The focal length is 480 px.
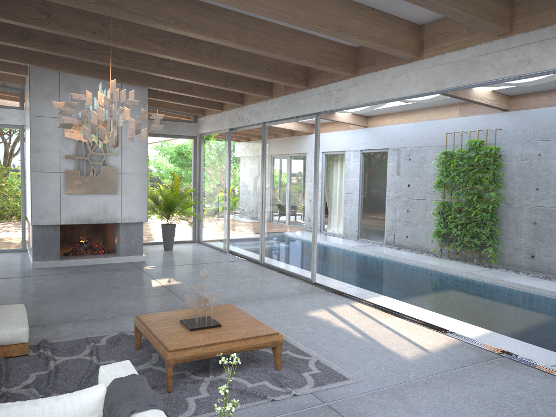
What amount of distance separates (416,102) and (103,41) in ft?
21.1

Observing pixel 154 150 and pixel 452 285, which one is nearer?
pixel 452 285

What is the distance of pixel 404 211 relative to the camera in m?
11.8

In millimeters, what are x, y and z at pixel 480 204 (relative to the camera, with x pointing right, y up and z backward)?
(4054, 71, -9652)

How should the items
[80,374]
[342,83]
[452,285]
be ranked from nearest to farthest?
[80,374]
[342,83]
[452,285]

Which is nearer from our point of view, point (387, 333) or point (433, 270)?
point (387, 333)

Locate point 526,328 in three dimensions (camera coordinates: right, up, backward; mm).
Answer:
(3044, -1471, -5887)

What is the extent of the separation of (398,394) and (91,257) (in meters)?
7.01

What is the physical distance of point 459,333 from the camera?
18.0 ft

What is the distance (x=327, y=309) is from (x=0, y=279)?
5.23 metres

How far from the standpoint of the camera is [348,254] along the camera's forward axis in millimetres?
11275

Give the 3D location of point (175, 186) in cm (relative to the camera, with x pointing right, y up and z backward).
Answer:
(-239, 51, -1120)

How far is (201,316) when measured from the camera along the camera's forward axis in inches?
177

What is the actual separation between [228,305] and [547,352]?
331 cm

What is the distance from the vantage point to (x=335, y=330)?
545cm

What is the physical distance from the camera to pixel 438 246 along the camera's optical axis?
35.6ft

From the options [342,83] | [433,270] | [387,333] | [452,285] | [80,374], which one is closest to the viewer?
[80,374]

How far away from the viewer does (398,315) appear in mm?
6086

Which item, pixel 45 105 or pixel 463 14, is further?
pixel 45 105

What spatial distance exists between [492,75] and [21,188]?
368 inches

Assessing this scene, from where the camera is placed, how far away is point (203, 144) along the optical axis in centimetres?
1188

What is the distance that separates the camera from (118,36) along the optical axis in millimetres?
6163

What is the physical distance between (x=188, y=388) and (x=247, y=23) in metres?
4.14
